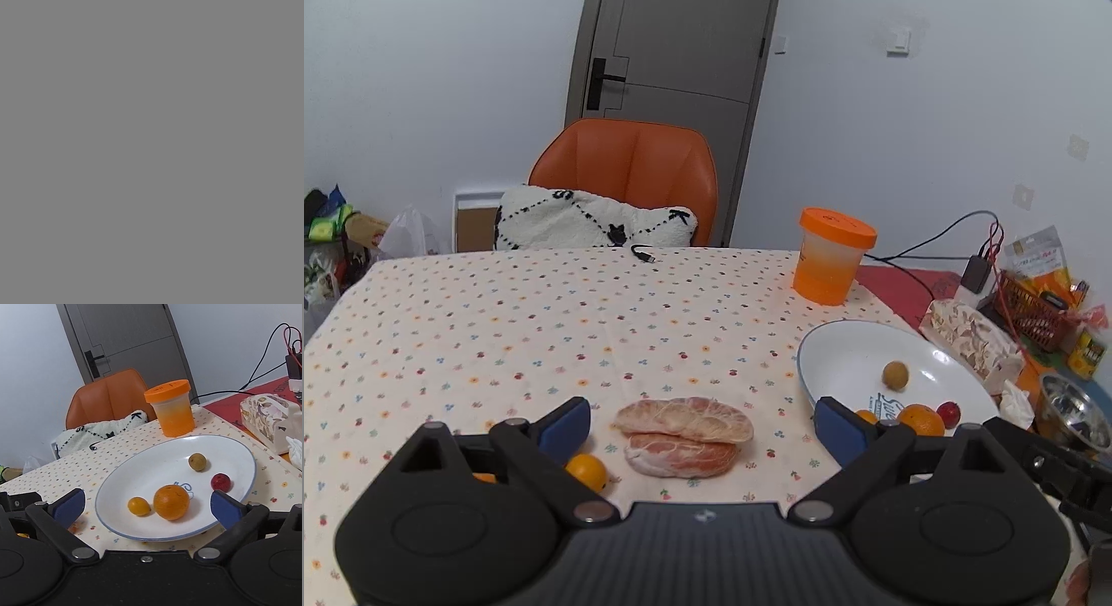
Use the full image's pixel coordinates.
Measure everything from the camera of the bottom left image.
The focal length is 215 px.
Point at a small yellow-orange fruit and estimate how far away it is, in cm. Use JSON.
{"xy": [138, 505], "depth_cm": 24.4}
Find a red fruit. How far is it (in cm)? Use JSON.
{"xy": [220, 481], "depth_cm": 23.5}
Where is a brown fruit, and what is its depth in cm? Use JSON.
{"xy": [196, 461], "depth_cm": 28.7}
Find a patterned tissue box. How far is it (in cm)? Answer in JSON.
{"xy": [275, 420], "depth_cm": 25.3}
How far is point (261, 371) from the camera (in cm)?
89.4
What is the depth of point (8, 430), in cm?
162.0
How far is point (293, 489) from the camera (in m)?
0.196
